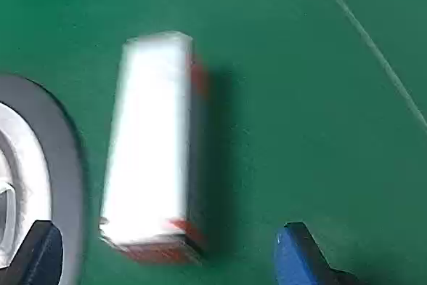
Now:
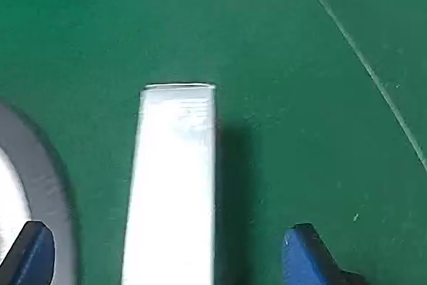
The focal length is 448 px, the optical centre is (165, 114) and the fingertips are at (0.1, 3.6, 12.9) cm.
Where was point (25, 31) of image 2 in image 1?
[43, 19]
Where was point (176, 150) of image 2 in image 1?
[156, 94]
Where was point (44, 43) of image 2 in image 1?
[60, 27]
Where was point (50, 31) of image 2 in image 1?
[64, 16]
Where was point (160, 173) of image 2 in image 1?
[143, 116]
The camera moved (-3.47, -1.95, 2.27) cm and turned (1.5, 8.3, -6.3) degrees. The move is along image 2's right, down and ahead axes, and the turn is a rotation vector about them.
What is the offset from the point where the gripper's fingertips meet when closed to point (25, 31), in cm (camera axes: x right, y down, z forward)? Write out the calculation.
Same point in image 1: (43, 19)
Lens distortion: small
With the camera's turn undone = (43, 19) rotated by (-1.5, -8.3, 6.3) degrees = (-18, 10)
Disparity in x = -18 − 25 = -43 px
Pixels from centre = -18 − 165 = -183 px
Depth = (focal length × move right − pixels from centre × move ahead) / disparity = (448 × (-3.47) − (-183) × 2.27) / (-43) = (-1554.56 − (-415.41)) / (-43) = -1139.15 / (-43) = 26.5 cm
Right of the camera ≈ -8.7 cm
Down from the camera ≈ -5.1 cm
From the fingertips = (right, down, depth) − fingertips = (-8.7, -5.1, 26.5) − (0.1, 3.6, 12.9) = (-8.8, -8.7, 13.6) cm
Between the fingers? no
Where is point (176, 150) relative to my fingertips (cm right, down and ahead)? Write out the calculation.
Same point in image 1: (156, 94)
Lens distortion: small
With the camera's turn undone = (156, 94) rotated by (-1.5, -8.3, 6.3) degrees = (92, 101)
Disparity in x = 92 − 176 = -84 px
Pixels from centre = 92 − 165 = -73 px
Depth = (focal length × move right − pixels from centre × move ahead) / disparity = (448 × (-3.47) − (-73) × 2.27) / (-84) = (-1554.56 − (-165.71)) / (-84) = -1388.85 / (-84) = 16.5 cm
Right of the camera = (x − centre x) × depth / focal length = (176 − 165) × 16.5 / 448 = 0.4 cm
Down from the camera = (y − centre y) × depth / focal length = (150 − 114) × 16.5 / 448 = 1.3 cm
From the fingertips = (right, down, depth) − fingertips = (0.4, 1.3, 16.5) − (0.1, 3.6, 12.9) = (0.3, -2.3, 3.6) cm
Between the fingers? no
